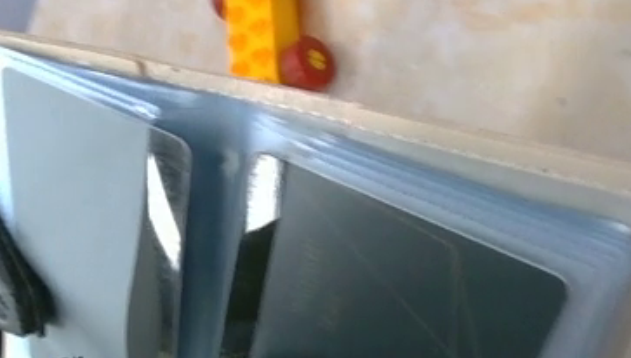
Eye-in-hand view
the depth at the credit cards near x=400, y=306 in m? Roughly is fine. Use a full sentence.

The z-distance from the camera to the credit cards near x=400, y=306 is 0.12 m.

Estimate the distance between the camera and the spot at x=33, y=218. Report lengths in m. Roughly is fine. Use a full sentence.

Seen from the camera, the spot at x=33, y=218 lies at a depth of 0.16 m.

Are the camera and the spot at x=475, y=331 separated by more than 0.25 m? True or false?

False.

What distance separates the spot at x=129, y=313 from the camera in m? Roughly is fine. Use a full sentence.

The photo places the spot at x=129, y=313 at a depth of 0.15 m.

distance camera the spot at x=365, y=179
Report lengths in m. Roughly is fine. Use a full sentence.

The z-distance from the camera to the spot at x=365, y=179 is 0.12 m.

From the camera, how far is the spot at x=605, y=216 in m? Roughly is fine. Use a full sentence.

In this image, the depth of the spot at x=605, y=216 is roughly 0.11 m.

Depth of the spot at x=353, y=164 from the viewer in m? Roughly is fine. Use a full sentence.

From where the picture was taken, the spot at x=353, y=164 is about 0.12 m away.

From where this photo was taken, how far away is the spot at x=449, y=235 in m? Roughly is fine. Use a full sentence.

The spot at x=449, y=235 has a depth from the camera of 0.12 m.

